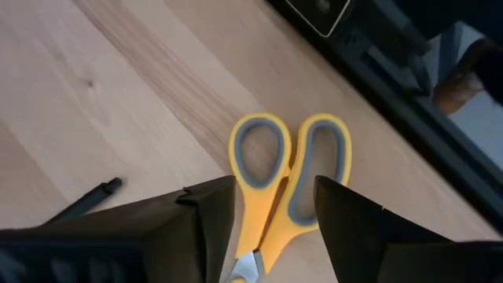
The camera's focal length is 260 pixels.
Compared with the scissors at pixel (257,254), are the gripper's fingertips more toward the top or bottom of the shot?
top

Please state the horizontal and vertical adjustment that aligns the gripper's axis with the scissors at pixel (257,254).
left by 0.8 centimetres, down by 6.2 centimetres

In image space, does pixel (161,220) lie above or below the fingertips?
below

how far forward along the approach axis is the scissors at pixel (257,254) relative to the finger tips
2.7 centimetres

